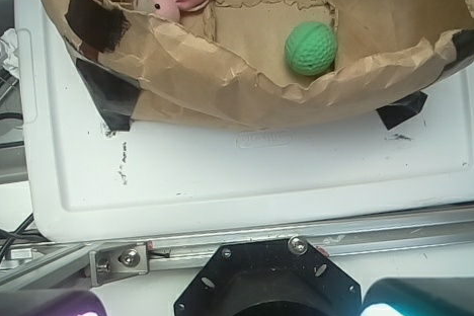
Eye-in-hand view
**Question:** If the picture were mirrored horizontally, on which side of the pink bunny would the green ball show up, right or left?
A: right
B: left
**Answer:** B

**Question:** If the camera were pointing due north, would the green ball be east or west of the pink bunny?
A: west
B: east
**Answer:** B

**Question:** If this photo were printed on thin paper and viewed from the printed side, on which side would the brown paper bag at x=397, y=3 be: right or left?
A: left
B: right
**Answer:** B

